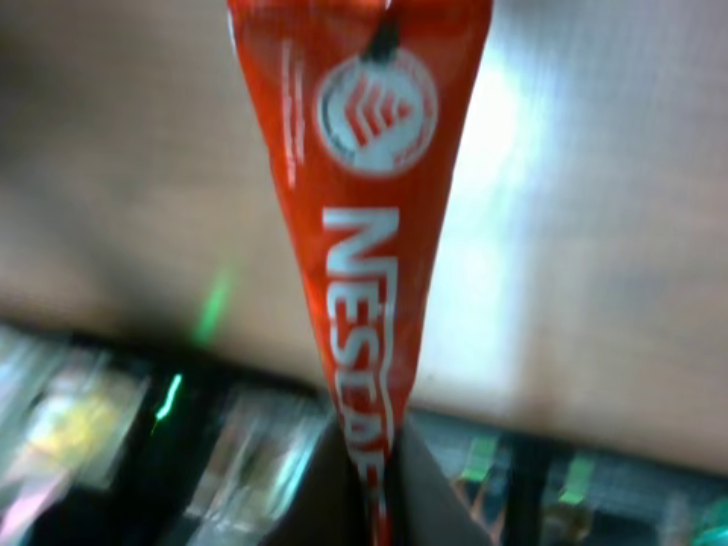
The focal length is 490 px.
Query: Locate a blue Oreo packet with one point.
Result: blue Oreo packet not visible
Query: Tell me which of the surface at (563,106) and the surface at (507,434) is more distant from the lens.
Result: surface at (507,434)
Query: Checking: how far is the red sachet at pixel (372,258) from my camera right now, in cm?
Result: 6.4
